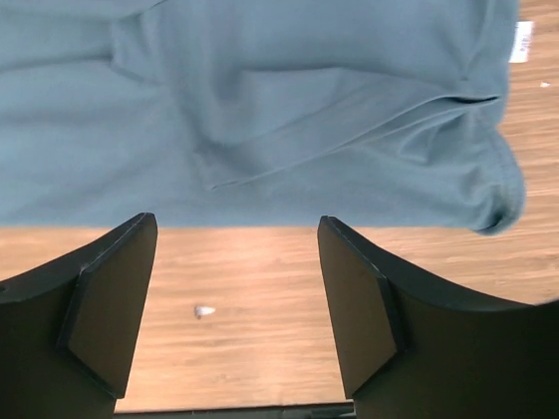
In standard image pixel coordinates, would the check x(the small white scrap near (201, 311)) < x(the white label near (524, 27)) pass?
=> Yes
Seen from the wrist camera, if a straight sideways move brings the gripper against the white label near (524, 27), which side of the white label near (524, 27), left or right, gets touched?
=> Left
Turn the image upside down: which of the white label near (524, 27) or the small white scrap near (201, 311) would now appear higher?
=> The small white scrap
